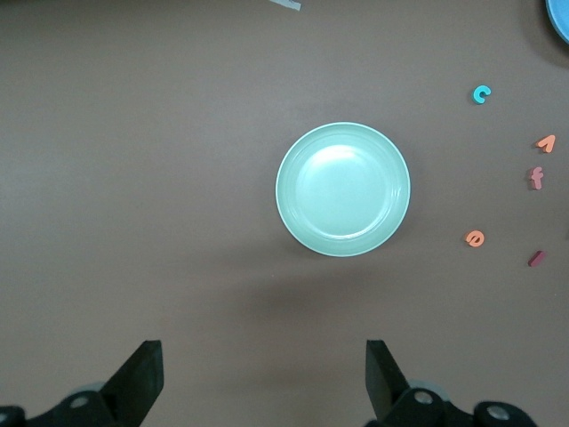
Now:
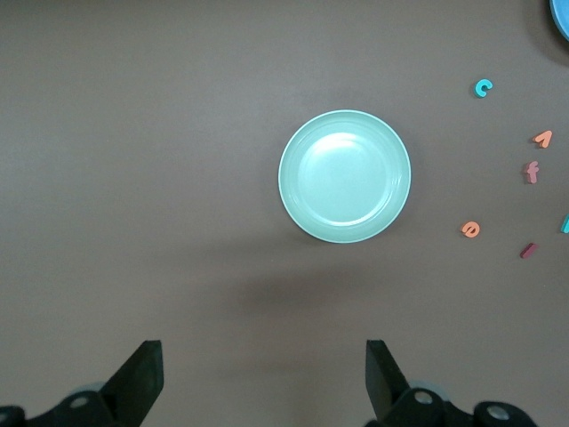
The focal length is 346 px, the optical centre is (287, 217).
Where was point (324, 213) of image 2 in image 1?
[324, 227]
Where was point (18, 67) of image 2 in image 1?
[19, 92]
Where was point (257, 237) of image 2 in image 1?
[257, 252]
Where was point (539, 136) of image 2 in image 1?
[542, 141]
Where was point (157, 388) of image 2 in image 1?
on the gripper
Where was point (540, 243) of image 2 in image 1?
[548, 250]
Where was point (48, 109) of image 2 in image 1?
[49, 132]
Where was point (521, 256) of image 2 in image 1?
[529, 265]
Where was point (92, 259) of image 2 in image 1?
[94, 278]
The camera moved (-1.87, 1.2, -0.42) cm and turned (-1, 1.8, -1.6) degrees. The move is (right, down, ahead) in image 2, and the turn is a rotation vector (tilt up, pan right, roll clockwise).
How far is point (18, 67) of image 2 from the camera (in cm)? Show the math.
Same point in image 1: (19, 92)
Lens distortion: small
Without the rotation = (19, 92) rotated by (1, -1.8, 1.6) degrees = (3, 74)
Shift in x = 3 - 18 = -15 px
Pixels from centre = 3 - 287 = -284 px
Depth = (focal length * move right - pixels from centre * move ahead) / shift = (346 * (-1.87) - (-284) * (-0.42)) / (-15) = (-647.02 - 119.28) / (-15) = -766.3 / (-15) = 51.1 cm
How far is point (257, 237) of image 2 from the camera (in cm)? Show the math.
Same point in image 1: (257, 252)
Lens distortion: small
Without the rotation = (257, 252) rotated by (1, -1.8, 1.6) degrees = (245, 245)
Shift in x = 245 - 257 = -12 px
Pixels from centre = 245 - 287 = -42 px
Depth = (focal length * move right - pixels from centre * move ahead) / shift = (346 * (-1.87) - (-42) * (-0.42)) / (-12) = (-647.02 - 17.64) / (-12) = -664.66 / (-12) = 55.4 cm
